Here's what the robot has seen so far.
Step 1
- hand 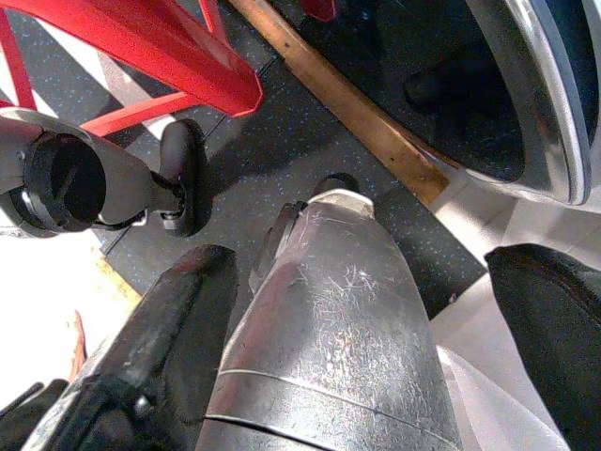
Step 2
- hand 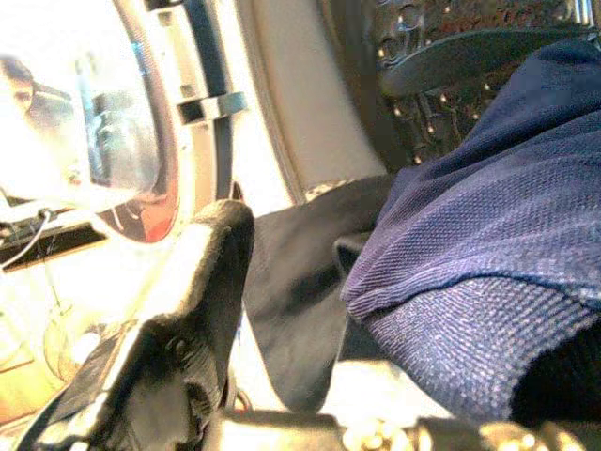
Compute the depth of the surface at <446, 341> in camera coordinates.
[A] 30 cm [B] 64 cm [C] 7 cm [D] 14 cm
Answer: C
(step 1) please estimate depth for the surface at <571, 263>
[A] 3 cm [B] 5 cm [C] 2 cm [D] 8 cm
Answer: D
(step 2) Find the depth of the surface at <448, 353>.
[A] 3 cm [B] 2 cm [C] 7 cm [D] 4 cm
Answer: C
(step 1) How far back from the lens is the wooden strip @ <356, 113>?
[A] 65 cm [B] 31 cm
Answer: A
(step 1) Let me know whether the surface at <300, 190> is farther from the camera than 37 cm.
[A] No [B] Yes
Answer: B
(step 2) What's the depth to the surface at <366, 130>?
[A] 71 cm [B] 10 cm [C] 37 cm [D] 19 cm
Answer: C
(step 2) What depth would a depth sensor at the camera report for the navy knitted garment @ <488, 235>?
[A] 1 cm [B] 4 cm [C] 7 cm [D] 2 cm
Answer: C
